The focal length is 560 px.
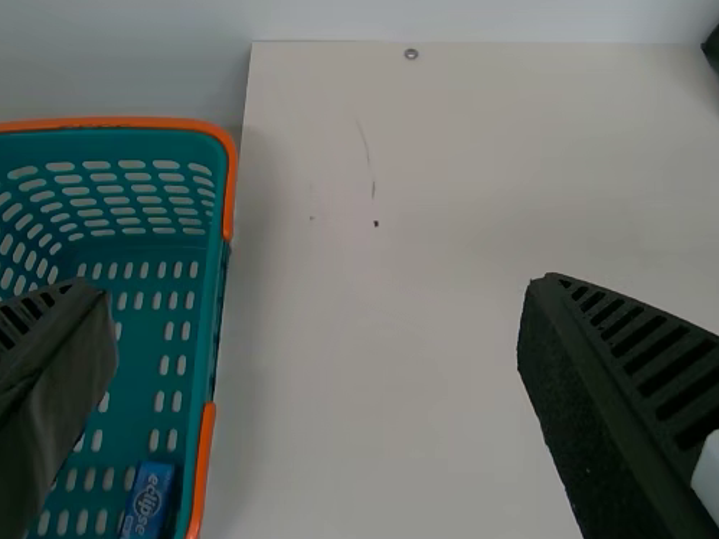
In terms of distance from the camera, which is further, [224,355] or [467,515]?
[224,355]

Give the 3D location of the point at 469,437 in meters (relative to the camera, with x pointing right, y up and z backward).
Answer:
(0.082, -0.125, -0.425)

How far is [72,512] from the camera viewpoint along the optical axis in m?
0.526

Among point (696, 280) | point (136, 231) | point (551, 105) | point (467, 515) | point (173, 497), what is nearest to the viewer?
point (467, 515)

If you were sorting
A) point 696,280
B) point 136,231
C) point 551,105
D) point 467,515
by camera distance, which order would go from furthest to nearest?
point 136,231 > point 551,105 > point 696,280 > point 467,515

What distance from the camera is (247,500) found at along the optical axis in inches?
16.00

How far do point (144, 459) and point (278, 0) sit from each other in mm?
469

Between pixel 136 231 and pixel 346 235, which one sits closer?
pixel 346 235

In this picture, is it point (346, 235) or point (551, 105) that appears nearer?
point (346, 235)

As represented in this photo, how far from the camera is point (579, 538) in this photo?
1.303ft

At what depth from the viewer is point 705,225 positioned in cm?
50.1

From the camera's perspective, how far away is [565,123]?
0.548 meters

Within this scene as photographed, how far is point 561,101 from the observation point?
0.560m

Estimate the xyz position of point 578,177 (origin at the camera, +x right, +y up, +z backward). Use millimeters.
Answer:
(205, 86, -521)

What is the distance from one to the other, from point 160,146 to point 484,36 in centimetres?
35.4

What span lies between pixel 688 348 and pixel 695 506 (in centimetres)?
2.7

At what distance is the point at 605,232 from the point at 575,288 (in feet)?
1.415

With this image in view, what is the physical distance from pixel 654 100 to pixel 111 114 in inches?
24.68

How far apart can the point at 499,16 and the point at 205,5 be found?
30.1cm

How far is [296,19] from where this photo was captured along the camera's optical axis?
569 mm

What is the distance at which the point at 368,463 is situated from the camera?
41.7 cm

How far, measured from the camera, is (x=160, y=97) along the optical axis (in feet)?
2.191

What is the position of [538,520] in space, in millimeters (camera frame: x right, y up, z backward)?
(125, -176, -402)
